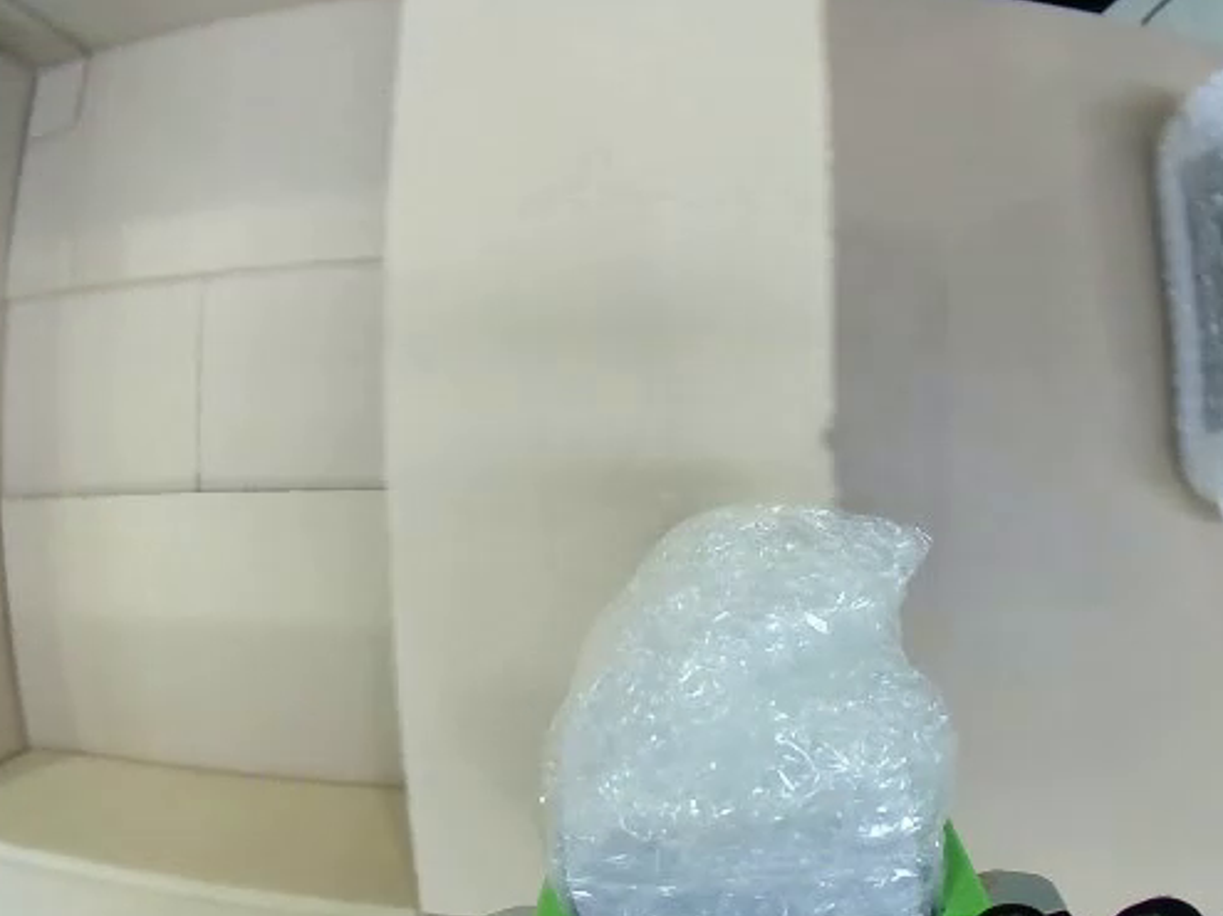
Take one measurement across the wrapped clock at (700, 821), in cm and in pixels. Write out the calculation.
Real span ≈ 5.0 cm
Edge pixels: (548, 821), (944, 821)
Apparent span = 944 − 548 = 396 px
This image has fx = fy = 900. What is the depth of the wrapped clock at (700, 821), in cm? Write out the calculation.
Depth = focal length × real span / apparent span = 900 × 5.0 / 396 = 11.4 cm
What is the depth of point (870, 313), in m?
0.333
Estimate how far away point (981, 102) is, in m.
0.319
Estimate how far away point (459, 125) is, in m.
0.219
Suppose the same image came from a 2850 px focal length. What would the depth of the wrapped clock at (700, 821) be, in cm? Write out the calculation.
Depth = focal length × real span / apparent span = 2850 × 5.0 / 396 = 36.0 cm
